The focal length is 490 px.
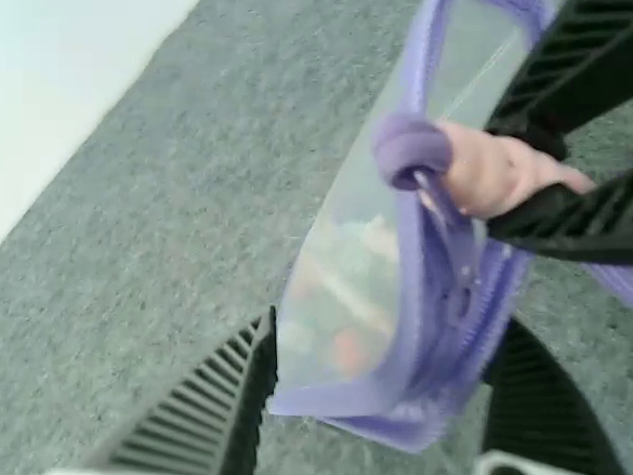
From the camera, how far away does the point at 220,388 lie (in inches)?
3.81

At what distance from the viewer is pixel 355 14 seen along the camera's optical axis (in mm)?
435

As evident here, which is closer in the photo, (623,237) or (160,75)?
(623,237)

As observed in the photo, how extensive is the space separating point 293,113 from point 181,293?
0.171 metres

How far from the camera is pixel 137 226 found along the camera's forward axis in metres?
0.404

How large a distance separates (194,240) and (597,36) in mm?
321

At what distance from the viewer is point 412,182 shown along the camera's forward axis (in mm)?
87

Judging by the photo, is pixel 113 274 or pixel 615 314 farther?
pixel 113 274

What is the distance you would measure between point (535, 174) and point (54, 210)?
46.2 cm

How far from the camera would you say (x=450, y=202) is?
3.57 inches

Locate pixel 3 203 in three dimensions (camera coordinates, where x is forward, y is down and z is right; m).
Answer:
(0.454, -0.031, -0.290)

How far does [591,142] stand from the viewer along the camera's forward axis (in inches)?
11.75

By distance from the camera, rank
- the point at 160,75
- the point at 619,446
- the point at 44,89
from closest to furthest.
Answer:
the point at 619,446
the point at 44,89
the point at 160,75

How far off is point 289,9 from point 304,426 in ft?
1.253

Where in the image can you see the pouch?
(360, 287)

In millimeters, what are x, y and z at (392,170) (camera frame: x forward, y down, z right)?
(83, -11, 13)

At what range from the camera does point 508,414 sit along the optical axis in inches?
3.38

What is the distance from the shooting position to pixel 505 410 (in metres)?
0.087
